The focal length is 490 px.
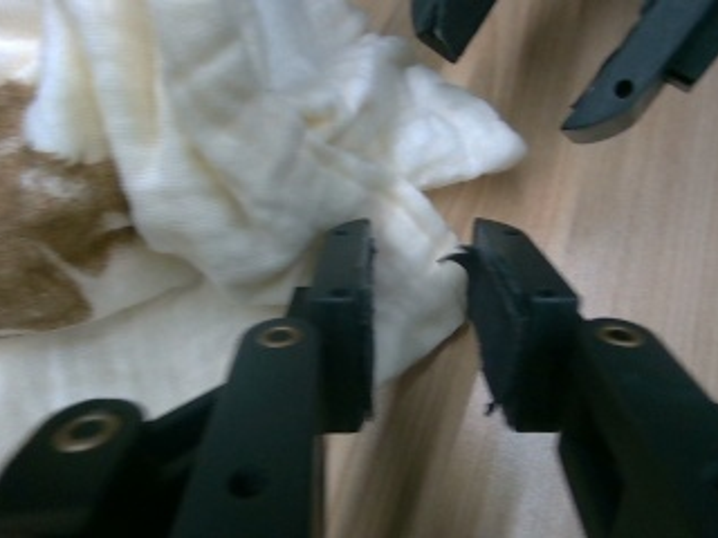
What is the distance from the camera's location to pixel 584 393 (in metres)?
0.06

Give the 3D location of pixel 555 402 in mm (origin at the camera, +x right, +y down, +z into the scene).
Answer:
(30, 20, 72)

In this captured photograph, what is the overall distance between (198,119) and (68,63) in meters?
0.02

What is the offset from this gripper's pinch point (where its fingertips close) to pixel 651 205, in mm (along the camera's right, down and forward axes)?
(60, -19, 11)

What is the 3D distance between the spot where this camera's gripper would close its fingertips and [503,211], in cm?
2.7

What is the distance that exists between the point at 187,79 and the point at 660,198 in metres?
0.12

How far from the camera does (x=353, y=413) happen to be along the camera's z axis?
0.240ft

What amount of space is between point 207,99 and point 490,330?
0.06m

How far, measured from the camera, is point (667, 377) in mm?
57

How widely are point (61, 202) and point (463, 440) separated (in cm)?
8.4

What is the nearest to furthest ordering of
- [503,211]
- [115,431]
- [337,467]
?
[115,431] → [337,467] → [503,211]

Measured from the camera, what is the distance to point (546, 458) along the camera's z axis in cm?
10.0

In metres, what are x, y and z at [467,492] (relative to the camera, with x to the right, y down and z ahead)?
(0.022, 0.045, 0.097)

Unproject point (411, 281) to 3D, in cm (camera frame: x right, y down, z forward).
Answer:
(1.1, 0.2, 9.7)

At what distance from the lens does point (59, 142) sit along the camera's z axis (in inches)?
2.93

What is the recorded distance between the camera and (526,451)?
0.10m

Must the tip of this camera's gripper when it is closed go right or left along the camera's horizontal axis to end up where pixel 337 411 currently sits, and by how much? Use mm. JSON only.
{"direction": "left", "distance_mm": 20}

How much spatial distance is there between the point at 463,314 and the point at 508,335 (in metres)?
0.03

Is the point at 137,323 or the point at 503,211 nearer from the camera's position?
the point at 137,323

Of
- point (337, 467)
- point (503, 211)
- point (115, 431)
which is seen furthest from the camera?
point (503, 211)

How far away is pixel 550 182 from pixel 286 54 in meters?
0.07

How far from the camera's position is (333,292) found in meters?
0.07

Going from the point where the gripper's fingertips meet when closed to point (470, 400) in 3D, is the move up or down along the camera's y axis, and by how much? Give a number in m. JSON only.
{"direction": "down", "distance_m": 0.026}

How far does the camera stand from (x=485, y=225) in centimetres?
9.3

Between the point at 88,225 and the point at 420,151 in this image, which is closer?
the point at 88,225

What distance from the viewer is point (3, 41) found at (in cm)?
9.2
